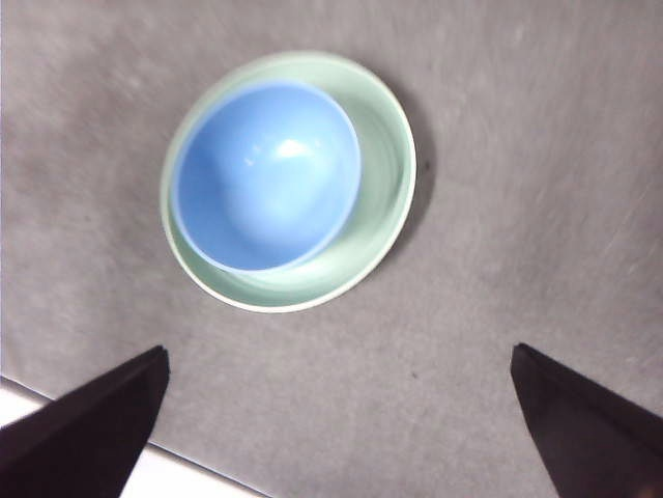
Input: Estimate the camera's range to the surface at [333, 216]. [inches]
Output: 14in
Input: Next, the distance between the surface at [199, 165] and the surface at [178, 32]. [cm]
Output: 17cm
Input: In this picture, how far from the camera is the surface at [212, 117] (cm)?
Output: 33cm
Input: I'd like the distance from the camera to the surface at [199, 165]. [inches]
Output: 14in
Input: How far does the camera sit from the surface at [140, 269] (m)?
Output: 0.39m
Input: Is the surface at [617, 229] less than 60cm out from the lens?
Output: yes
